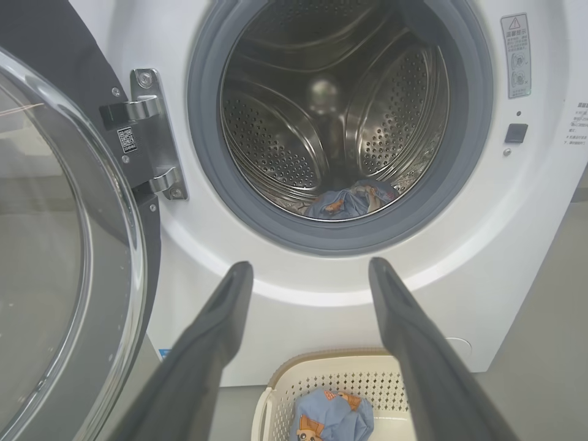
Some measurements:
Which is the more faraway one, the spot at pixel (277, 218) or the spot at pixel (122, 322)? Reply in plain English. The spot at pixel (277, 218) is the farther one.
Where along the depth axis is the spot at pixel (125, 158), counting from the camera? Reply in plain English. Depth: 29.0 cm.
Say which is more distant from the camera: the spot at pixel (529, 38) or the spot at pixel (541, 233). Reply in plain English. The spot at pixel (541, 233) is further.
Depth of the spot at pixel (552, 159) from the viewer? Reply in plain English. Maybe 32.4 cm.
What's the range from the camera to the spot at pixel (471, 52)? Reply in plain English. I'd estimate 29.4 cm.
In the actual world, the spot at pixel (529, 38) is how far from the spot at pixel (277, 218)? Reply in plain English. About 33.9 cm.
